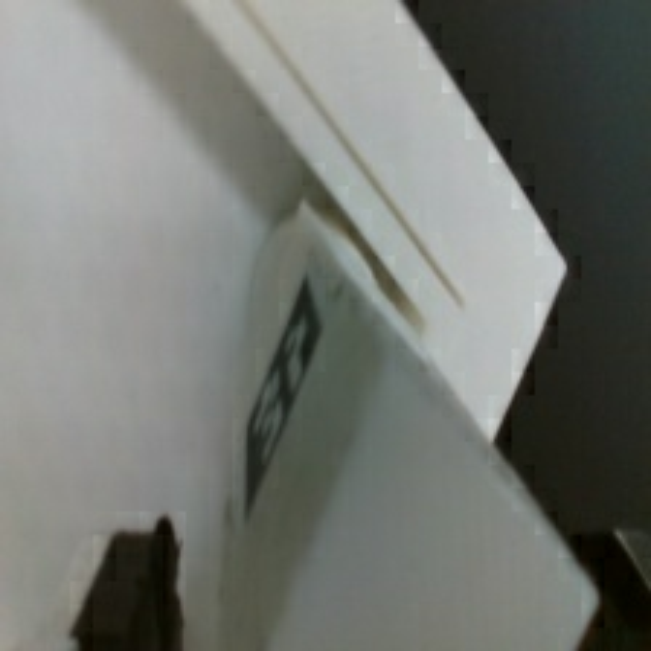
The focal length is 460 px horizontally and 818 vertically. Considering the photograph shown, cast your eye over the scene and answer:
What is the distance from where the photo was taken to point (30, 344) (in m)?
0.121

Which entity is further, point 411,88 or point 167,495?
point 167,495

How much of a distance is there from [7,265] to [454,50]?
0.407 feet

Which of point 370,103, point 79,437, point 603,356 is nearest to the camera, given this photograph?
point 370,103

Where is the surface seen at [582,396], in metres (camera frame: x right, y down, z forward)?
(0.086, 0.015, 0.156)

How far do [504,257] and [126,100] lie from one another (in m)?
0.097

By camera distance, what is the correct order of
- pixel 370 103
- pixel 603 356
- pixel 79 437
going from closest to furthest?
pixel 370 103 < pixel 79 437 < pixel 603 356

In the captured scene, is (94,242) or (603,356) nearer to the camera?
(94,242)

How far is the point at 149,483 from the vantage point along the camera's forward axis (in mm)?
132

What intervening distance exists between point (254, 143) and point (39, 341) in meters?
0.064

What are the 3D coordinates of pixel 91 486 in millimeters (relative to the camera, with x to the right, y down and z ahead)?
(-67, 26, 129)

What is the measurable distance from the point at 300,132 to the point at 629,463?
0.140 meters

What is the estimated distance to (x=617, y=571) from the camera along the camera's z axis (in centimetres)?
7.3

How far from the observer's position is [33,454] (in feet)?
0.411

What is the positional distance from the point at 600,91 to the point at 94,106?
0.144 m

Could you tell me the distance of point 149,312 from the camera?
125 mm

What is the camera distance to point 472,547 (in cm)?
5.1

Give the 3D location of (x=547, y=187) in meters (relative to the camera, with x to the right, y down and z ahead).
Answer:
(0.067, -0.023, 0.142)

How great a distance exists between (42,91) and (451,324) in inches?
4.17

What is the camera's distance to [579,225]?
5.76 inches

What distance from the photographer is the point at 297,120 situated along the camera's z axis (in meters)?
0.100

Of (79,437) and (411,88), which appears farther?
(79,437)

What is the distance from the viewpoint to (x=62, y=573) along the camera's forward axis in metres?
0.131
